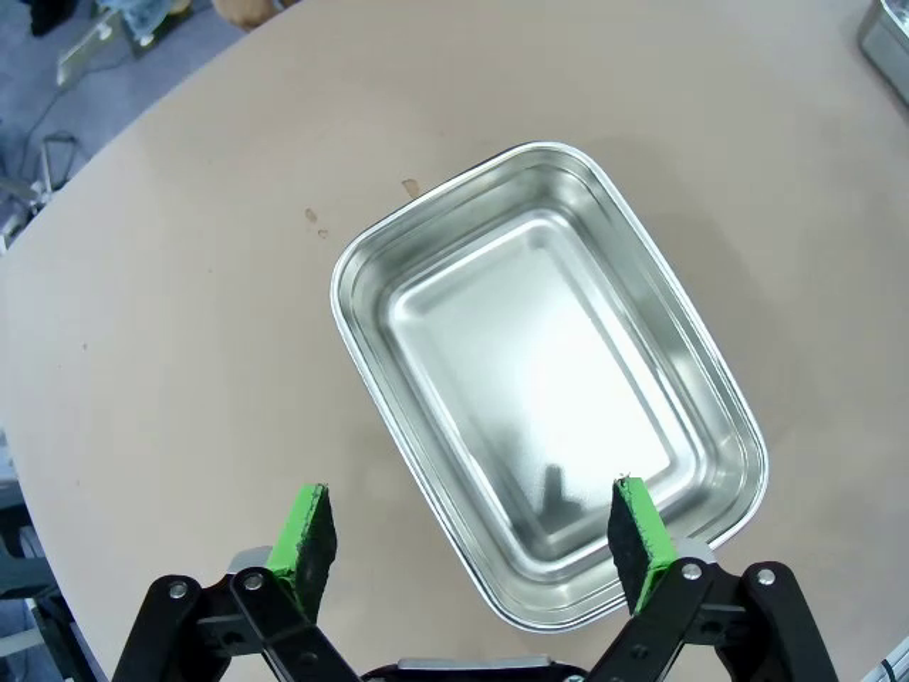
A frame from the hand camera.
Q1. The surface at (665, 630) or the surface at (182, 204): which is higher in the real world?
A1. The surface at (665, 630)

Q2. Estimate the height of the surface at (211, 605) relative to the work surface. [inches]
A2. 6.4 in

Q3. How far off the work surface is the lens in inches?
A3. 9.8 in

